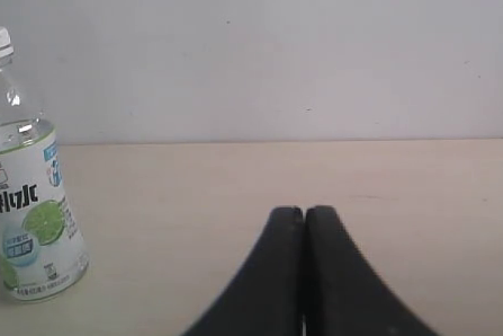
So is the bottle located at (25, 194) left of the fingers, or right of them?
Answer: left
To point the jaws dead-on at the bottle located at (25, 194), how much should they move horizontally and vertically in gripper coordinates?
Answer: left 20.3 centimeters; down 14.4 centimeters
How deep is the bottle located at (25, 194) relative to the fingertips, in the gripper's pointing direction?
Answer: approximately 26.8 centimeters
